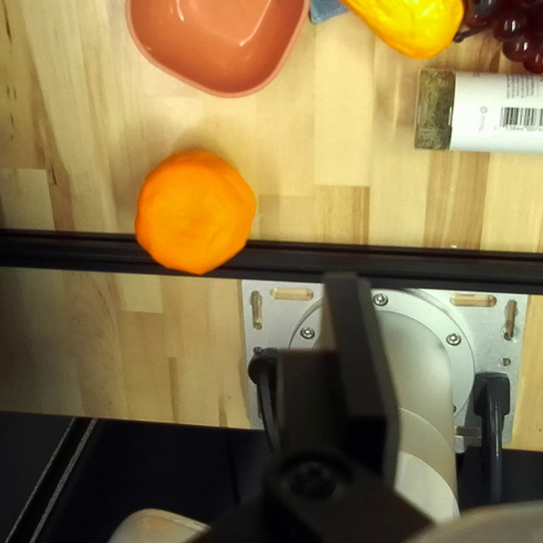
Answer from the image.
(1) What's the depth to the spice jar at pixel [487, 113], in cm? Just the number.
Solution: 47.4
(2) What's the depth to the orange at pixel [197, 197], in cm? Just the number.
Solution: 51.6
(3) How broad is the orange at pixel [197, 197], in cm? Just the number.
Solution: 7.1
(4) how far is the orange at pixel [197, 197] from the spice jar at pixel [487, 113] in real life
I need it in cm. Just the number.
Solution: 16.8
